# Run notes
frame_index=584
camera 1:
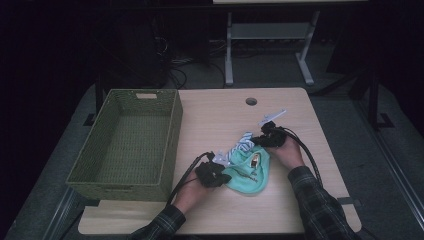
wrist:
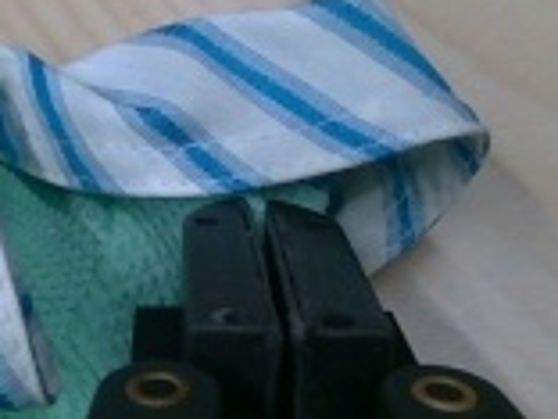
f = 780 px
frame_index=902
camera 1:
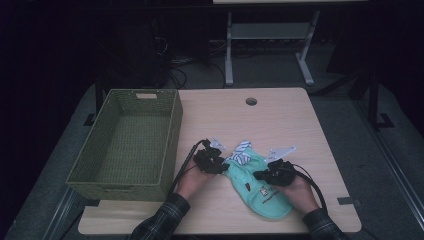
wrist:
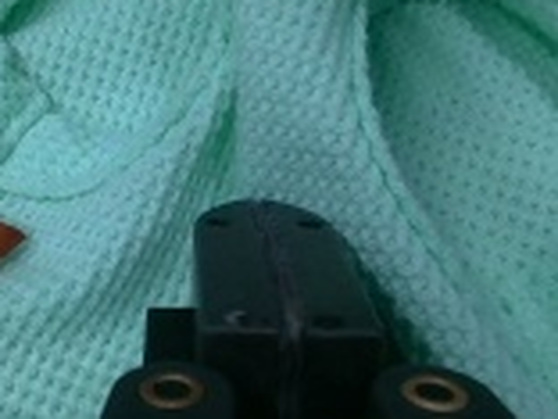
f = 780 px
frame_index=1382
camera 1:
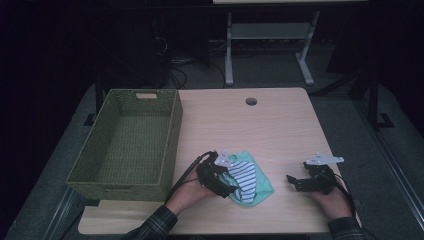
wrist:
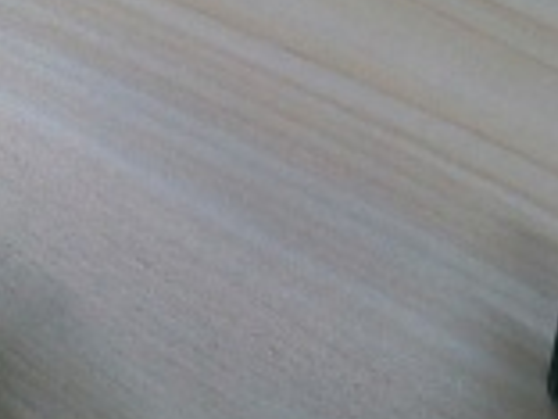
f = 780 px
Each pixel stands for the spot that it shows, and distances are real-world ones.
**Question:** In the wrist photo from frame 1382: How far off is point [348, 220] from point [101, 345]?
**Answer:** The distance is about 40 mm.

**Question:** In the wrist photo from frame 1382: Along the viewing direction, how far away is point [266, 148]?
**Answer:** Close to 122 mm.

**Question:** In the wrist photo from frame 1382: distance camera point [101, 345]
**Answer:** Close to 104 mm.

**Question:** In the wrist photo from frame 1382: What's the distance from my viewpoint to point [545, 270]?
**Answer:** Around 117 mm.

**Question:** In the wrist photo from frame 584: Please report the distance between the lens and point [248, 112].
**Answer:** Estimated at 101 mm.

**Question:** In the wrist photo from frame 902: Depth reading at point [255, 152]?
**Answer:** That's 99 mm.

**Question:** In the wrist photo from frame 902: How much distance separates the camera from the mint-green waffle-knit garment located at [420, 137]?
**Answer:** Maybe 104 mm.

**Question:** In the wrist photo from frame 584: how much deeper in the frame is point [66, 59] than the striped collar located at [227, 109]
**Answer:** by 37 mm

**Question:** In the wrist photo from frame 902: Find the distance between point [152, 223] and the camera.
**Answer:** It's 96 mm away.

